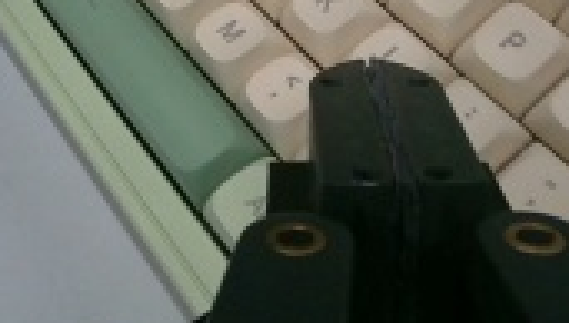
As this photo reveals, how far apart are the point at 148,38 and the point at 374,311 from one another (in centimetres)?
9.8

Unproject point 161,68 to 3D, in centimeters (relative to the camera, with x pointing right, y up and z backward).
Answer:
(-2.6, 2.0, -15.1)

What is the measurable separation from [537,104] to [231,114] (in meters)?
0.06

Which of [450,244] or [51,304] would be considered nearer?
[450,244]

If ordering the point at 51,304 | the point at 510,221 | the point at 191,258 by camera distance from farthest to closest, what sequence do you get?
the point at 51,304 → the point at 191,258 → the point at 510,221

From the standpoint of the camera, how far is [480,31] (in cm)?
13.6

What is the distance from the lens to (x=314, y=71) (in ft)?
0.47

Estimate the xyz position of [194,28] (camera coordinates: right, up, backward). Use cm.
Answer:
(-1.9, 2.8, -15.3)

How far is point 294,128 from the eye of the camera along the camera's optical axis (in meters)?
0.14

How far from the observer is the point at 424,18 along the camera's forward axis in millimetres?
141

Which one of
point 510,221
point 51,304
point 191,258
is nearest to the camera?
point 510,221

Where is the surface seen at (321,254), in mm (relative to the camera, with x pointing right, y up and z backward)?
(3, -8, -65)

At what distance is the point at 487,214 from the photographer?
0.232 feet

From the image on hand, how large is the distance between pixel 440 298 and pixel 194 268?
7.1cm

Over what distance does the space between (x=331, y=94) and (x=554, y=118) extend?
5.9 centimetres

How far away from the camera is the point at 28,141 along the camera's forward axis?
18.4cm

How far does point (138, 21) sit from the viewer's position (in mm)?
158

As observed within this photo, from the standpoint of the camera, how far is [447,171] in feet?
0.24

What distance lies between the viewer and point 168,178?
0.485ft

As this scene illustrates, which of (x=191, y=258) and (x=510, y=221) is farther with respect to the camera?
(x=191, y=258)

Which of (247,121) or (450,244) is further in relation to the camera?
(247,121)

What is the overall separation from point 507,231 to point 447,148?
12 millimetres
